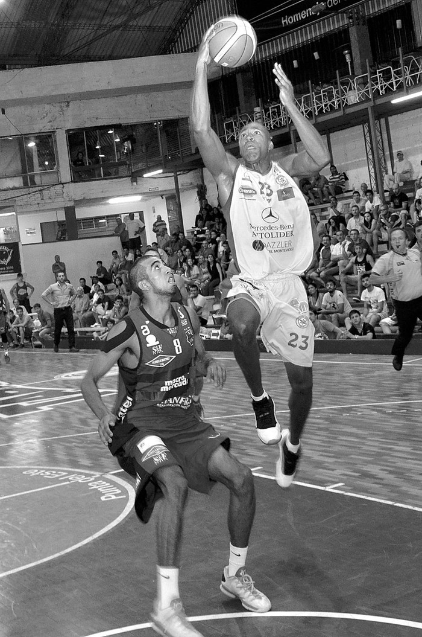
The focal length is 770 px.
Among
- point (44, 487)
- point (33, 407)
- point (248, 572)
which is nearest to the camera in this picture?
point (248, 572)

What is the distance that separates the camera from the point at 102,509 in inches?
220

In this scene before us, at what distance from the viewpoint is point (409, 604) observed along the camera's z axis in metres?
3.45

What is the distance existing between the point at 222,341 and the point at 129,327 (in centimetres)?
1255

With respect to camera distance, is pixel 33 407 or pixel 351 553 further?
pixel 33 407

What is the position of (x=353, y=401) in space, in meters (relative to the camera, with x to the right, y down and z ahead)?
(1.71, 1.00, 9.21)

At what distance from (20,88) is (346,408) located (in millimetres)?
23425

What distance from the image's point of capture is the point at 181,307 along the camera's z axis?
13.7 ft

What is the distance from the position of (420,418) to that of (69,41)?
2603 centimetres

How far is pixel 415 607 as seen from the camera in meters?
3.42

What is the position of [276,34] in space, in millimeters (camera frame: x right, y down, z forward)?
(2122, -9212, 24891)

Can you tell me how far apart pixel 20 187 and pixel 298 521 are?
26834 mm

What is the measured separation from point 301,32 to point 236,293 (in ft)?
72.9

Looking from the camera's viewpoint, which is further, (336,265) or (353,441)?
(336,265)

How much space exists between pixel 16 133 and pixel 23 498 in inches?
1006

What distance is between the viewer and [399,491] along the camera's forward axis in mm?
5328

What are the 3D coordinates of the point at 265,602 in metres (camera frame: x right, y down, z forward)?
(0.25, 1.31, 3.54)

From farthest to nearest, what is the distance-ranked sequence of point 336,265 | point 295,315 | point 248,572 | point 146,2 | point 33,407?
point 146,2
point 336,265
point 33,407
point 295,315
point 248,572

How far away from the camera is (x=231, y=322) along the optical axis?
4.79 m

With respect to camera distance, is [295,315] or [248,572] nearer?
[248,572]

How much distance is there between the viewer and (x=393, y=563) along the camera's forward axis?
3.98 m

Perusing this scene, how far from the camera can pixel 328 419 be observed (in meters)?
8.30

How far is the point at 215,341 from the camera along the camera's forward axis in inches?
653
